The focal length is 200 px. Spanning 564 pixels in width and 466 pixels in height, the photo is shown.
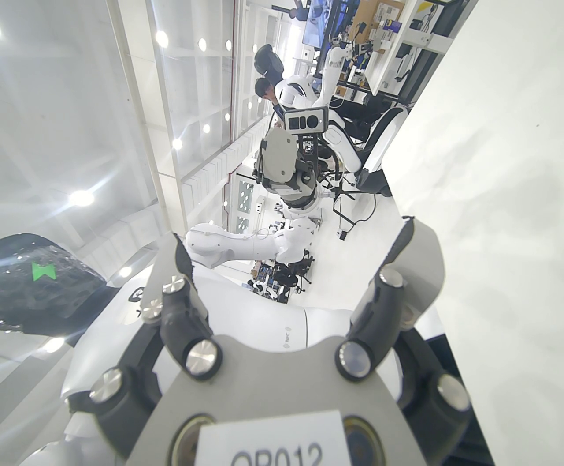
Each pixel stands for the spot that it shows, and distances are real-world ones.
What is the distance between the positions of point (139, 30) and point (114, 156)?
5.444 feet

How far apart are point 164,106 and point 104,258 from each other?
251.6 cm

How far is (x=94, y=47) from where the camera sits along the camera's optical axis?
2.303 metres

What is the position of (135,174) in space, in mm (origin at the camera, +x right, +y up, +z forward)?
(-2680, 731, 3287)

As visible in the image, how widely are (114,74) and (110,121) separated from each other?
59.7cm

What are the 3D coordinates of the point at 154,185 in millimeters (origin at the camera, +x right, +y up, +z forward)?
(-2548, 597, 3539)

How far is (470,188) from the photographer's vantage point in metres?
0.258

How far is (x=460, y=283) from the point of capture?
9.16 inches

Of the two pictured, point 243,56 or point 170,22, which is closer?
point 170,22

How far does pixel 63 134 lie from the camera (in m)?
2.296

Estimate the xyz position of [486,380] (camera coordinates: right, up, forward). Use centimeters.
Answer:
(17.2, -14.6, 17.7)

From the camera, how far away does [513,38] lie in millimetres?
249

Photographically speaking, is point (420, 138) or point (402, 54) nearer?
point (420, 138)

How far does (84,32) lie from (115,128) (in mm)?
1035

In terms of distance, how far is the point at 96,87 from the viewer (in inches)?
96.74

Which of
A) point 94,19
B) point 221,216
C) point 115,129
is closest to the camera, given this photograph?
point 94,19

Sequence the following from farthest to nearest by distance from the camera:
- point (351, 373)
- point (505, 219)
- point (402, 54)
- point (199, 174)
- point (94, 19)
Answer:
point (199, 174)
point (94, 19)
point (402, 54)
point (505, 219)
point (351, 373)

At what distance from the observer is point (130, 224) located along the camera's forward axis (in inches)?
130.13

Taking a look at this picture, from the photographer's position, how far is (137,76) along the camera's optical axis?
269.1 cm

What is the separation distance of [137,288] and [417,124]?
2.256ft

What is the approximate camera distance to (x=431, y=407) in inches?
2.44

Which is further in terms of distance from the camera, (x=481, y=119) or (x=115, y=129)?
(x=115, y=129)

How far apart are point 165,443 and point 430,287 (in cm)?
9.5
